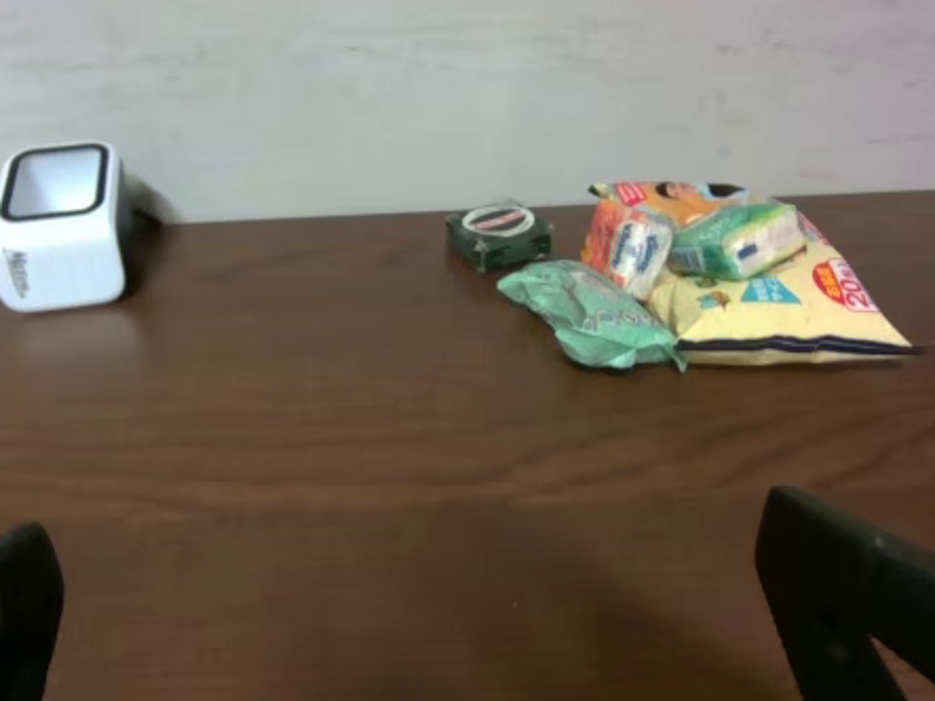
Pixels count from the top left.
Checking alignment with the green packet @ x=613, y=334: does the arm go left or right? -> right
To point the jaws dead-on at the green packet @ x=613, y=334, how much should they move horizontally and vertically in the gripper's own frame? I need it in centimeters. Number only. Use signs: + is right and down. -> 12.6, 9.9
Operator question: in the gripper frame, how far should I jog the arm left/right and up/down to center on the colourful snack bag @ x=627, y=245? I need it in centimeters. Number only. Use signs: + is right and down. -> 14.9, 6.7
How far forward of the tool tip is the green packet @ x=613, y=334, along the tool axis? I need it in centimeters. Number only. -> 28.0
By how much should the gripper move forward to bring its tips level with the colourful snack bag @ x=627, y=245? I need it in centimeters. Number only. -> 34.2
